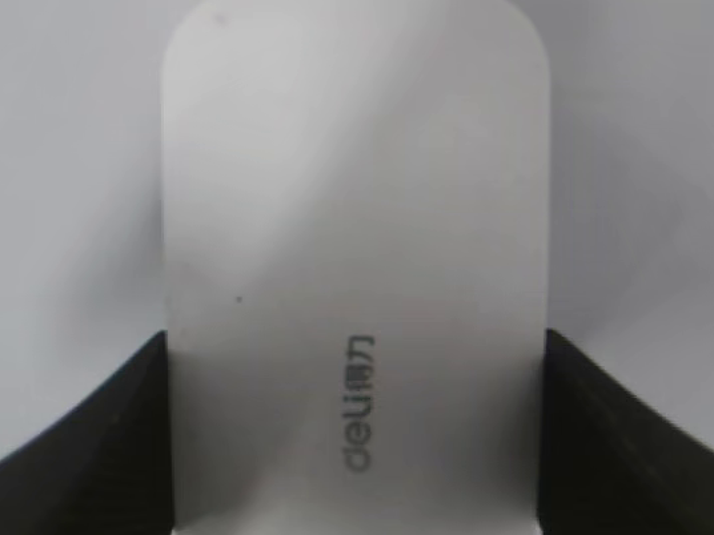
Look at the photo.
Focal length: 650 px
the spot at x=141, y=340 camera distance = 146 mm
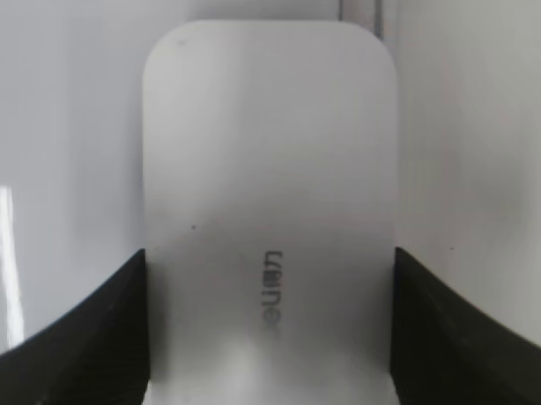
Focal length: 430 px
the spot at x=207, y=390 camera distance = 105 mm
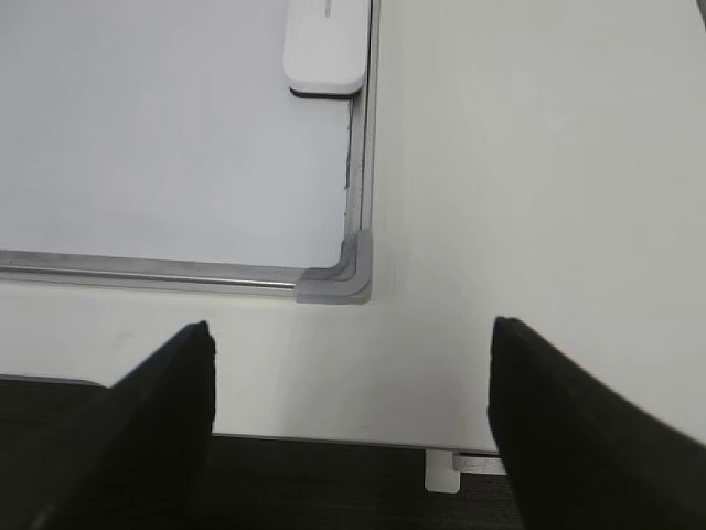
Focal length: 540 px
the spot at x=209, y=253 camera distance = 351 mm
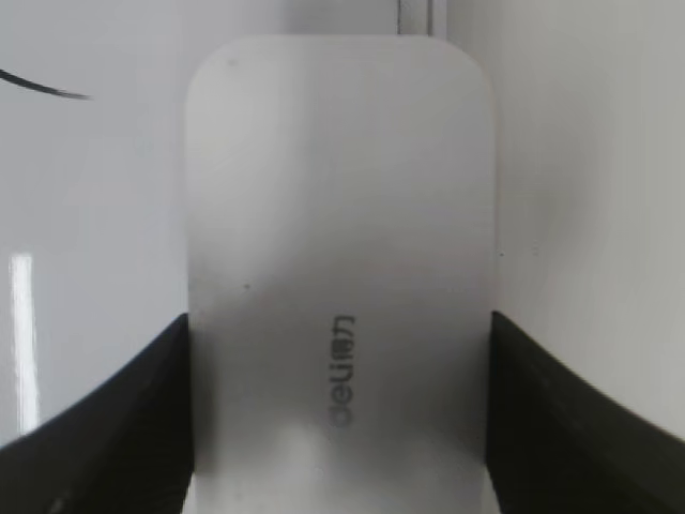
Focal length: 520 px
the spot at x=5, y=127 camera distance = 206 mm
